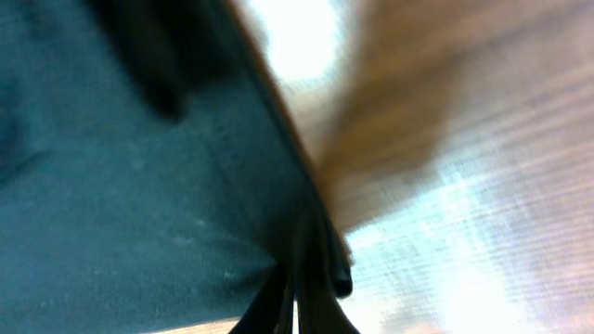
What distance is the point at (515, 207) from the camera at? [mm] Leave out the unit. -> 79
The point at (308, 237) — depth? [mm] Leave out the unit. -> 92
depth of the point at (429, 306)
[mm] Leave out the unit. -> 104
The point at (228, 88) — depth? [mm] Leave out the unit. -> 74
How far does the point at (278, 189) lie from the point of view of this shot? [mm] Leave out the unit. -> 86
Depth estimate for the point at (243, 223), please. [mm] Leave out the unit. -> 92
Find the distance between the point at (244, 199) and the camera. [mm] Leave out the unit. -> 88
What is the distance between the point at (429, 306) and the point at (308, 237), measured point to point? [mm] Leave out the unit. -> 52
